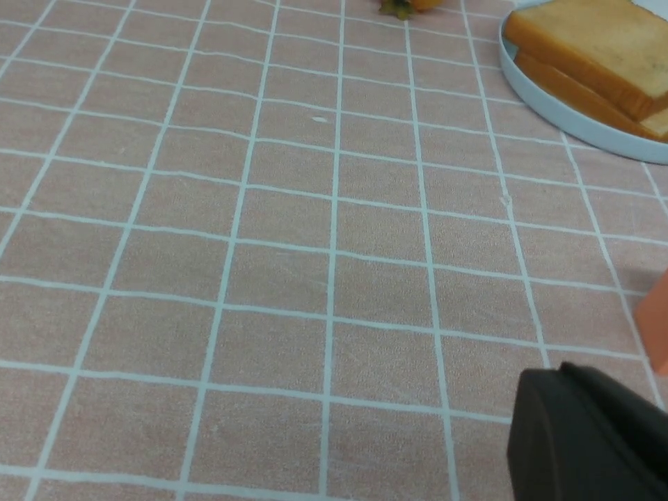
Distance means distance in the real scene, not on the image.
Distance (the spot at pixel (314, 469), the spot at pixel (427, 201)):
17 cm
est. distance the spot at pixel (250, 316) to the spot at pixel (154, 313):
4 cm
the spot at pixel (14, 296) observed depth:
26 cm
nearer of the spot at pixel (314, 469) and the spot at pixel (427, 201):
The spot at pixel (314, 469)
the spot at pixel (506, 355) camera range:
28 cm
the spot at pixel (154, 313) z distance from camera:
26 cm
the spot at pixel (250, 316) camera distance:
27 cm
